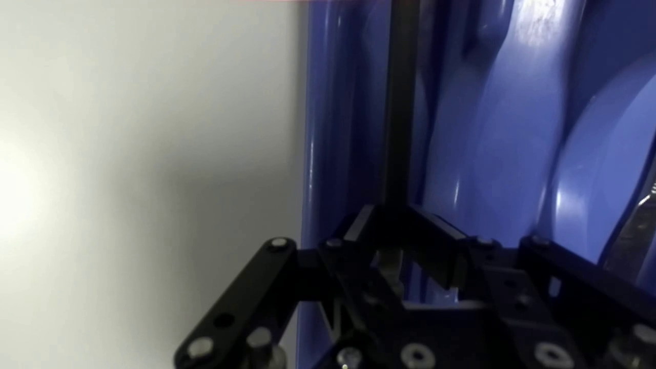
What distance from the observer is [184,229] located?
23.0 cm

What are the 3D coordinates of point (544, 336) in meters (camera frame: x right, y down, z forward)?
(0.047, 0.032, 0.074)

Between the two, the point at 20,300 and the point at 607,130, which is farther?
the point at 20,300

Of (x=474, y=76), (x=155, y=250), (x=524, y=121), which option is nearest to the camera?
(x=474, y=76)

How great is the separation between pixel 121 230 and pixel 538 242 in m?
0.239

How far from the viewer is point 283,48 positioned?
19.0 cm

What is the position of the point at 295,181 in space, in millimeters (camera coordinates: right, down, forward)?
(-16, -1, 212)

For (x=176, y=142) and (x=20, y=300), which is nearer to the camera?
(x=176, y=142)

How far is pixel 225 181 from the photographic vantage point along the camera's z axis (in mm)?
217

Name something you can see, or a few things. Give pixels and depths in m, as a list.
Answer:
- fork (402, 102): 0.148 m

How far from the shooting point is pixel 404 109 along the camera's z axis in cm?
14.8

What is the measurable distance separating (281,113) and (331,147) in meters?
0.037

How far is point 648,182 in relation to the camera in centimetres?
18.9

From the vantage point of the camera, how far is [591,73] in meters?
0.168

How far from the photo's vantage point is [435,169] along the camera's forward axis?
192mm

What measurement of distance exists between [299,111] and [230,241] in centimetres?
9.6

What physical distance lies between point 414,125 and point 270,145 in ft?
0.272

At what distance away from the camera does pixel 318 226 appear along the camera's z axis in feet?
0.624
